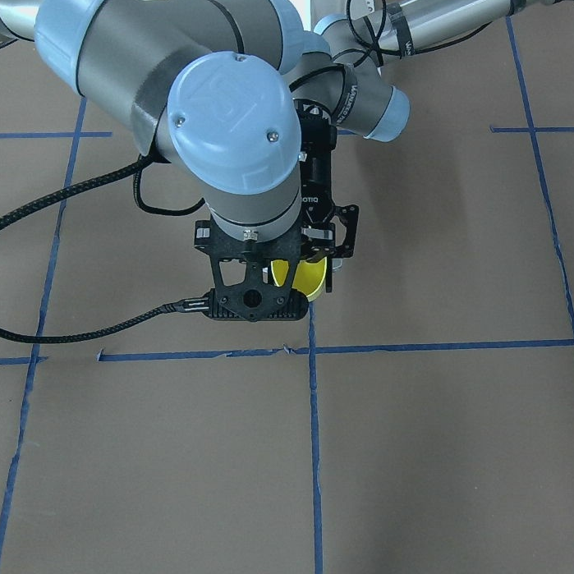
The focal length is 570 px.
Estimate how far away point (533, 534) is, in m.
0.75
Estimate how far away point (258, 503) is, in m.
0.75
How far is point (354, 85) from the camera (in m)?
0.73
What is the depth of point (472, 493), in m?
0.76
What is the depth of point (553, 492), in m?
0.77
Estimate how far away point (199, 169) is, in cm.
34.2
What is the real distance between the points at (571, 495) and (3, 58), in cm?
119.0
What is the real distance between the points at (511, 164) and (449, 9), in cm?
29.2
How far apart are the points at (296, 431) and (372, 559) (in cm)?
19.0
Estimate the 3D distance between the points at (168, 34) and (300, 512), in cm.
60.1
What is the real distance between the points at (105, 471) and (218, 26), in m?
0.60
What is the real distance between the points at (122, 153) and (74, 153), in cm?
8.1
